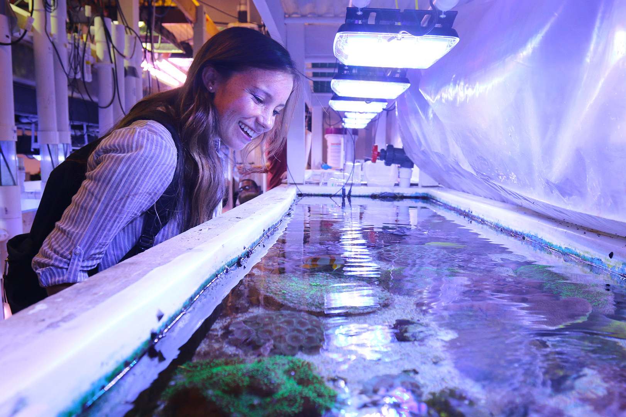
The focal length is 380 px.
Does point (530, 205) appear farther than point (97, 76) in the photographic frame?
No

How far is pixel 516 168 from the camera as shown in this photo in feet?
5.33

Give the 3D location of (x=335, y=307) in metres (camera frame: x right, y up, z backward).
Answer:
(0.05, -0.22, -0.86)

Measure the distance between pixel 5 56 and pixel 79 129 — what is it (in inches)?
121

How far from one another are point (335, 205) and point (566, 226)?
5.68 feet

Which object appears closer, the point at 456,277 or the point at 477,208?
the point at 456,277

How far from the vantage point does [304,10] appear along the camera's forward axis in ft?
10.7

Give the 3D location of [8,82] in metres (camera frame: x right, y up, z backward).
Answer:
(-1.68, 0.69, -2.08)

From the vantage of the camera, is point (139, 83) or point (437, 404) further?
point (139, 83)

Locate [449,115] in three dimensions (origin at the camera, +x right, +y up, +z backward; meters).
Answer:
(0.77, 0.52, -2.13)

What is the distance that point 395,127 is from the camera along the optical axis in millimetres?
8633

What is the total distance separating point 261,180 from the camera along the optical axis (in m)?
6.03

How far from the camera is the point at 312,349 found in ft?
2.16

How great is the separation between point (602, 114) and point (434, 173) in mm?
2385

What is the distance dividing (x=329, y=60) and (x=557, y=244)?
3.41 meters

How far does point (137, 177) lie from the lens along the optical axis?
81 cm

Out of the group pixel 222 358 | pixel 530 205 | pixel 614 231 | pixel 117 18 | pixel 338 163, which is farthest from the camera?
pixel 338 163

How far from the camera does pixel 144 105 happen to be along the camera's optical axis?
1.08 meters

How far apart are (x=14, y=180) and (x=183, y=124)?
5.95ft

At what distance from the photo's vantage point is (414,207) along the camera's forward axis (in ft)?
10.2

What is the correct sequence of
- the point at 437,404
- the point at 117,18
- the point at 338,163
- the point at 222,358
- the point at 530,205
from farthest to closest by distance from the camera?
the point at 338,163 > the point at 117,18 > the point at 530,205 > the point at 222,358 > the point at 437,404

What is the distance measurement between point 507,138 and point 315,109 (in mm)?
9718

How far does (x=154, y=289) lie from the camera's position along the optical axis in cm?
65
